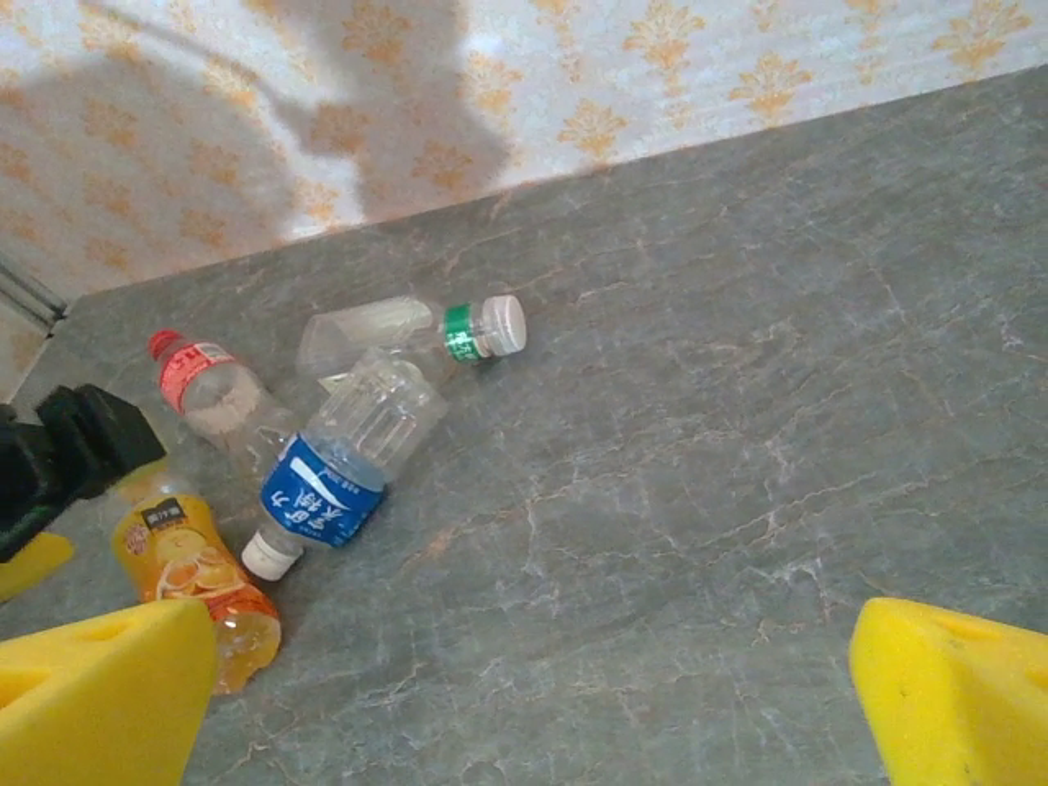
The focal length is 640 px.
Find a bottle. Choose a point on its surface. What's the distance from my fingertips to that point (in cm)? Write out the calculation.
Where the fingertips would meet: at (533, 628), depth ≈ 9.3 cm
Bottle: at (329, 478), depth ≈ 38.6 cm
Ahead = object depth − fingertip depth = 38.6 − 9.3 = 29.3 cm
Right of the fingertips ≈ -12.1 cm
Down from the fingertips ≈ 2.0 cm
Total distance = √(ahead² + right² + down²) = √(29.3² + (-12.1)² + 2.0²) = 31.8 cm
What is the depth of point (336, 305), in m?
0.579
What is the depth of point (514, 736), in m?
0.319
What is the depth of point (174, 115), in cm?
57.3
